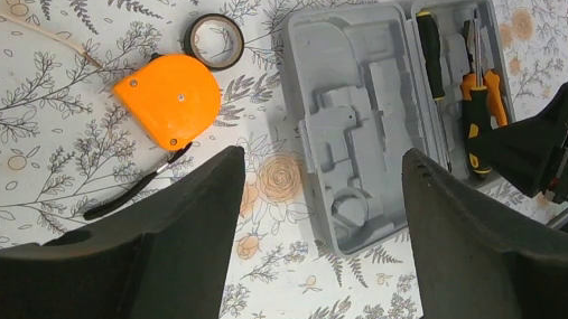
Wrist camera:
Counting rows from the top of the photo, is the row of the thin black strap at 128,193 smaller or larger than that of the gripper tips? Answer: larger
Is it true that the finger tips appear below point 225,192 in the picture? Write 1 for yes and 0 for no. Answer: 0
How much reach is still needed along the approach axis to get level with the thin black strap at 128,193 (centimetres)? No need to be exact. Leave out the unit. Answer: 5
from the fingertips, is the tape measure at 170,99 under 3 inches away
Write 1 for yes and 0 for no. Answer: 0
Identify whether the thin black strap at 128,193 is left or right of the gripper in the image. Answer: left
